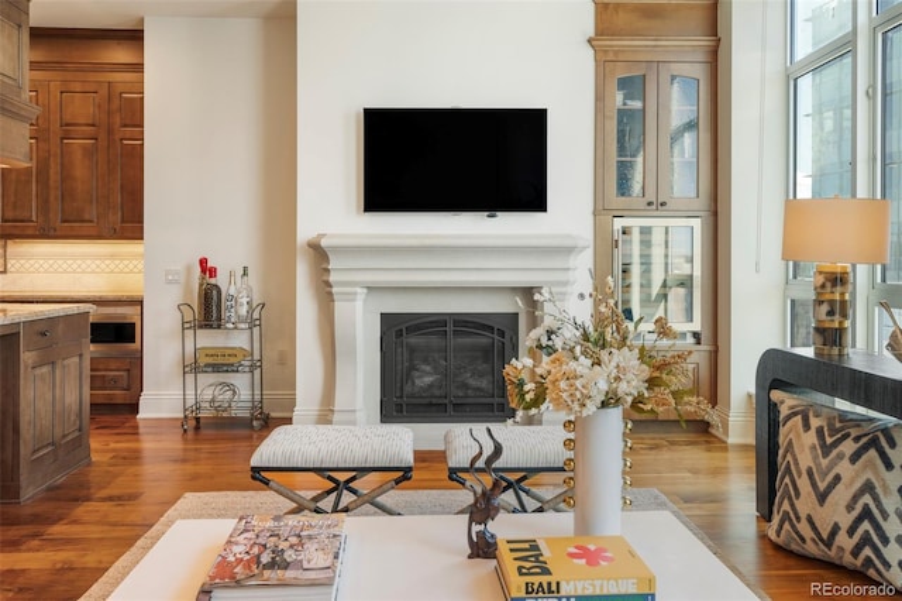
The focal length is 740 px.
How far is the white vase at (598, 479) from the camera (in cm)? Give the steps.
Edge pixels: (599, 408), (598, 535)
Physical size ≈ 29.4 cm
Apparent size = sqrt((599 - 598)^2 + (535 - 408)^2) = 127 px
Depth = focal length * physical size / apparent size = 740 * 29.4 / 127 = 171.3 cm
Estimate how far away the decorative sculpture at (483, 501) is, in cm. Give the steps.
Edge pixels: (487, 427), (486, 559)
Physical size ≈ 29.9 cm
Apparent size = sqrt((487 - 486)^2 + (559 - 427)^2) = 132 px
Depth = focal length * physical size / apparent size = 740 * 29.9 / 132 = 167.6 cm
